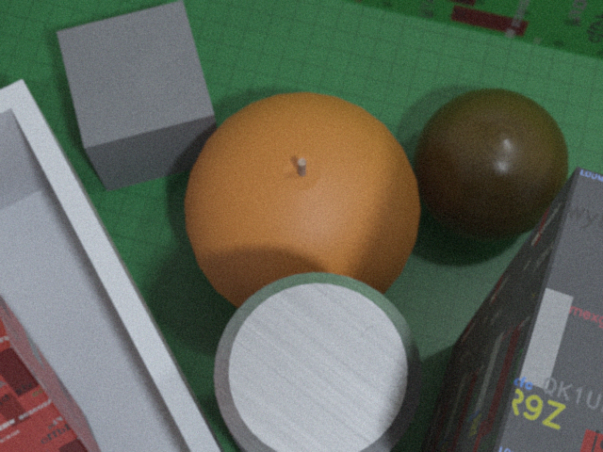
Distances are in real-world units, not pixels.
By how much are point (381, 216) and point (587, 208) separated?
0.449 ft

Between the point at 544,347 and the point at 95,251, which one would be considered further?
the point at 95,251

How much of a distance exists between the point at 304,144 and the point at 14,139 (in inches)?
4.11

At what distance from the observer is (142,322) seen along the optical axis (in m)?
0.337

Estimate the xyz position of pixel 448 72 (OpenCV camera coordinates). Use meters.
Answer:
(0.060, -0.063, 0.444)

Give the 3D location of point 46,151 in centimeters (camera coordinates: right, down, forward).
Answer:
(-8.3, -2.4, 35.4)

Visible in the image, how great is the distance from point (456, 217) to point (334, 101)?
61 mm

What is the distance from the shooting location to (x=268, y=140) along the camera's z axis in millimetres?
355

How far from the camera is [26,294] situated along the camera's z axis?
1.357ft

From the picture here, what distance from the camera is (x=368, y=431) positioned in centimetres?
26.8

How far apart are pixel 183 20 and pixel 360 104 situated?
0.273ft

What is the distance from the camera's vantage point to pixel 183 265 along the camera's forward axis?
16.53 inches

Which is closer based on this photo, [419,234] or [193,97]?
[193,97]

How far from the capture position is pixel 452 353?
399 millimetres

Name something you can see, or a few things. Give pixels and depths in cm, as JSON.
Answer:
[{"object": "block", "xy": [138, 94], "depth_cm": 38.9}]

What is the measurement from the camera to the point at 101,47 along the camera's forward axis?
39.5cm

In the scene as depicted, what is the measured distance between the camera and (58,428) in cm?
34.2

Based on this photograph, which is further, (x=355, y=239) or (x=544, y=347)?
(x=355, y=239)
